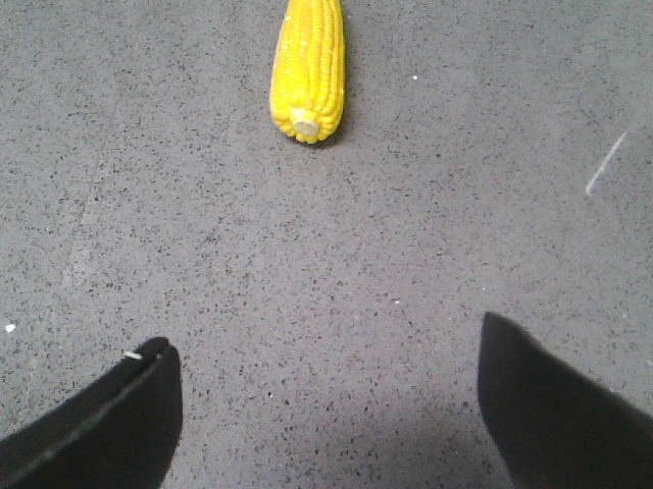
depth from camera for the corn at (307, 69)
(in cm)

Looks like 33.8 cm.

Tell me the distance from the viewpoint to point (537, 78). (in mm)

That's 405 mm.

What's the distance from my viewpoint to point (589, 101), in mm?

Maybe 393 mm.

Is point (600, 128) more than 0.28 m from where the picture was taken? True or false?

true

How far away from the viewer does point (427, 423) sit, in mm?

That's 263 mm.

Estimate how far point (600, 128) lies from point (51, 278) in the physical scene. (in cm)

Estimated: 39.1 cm.

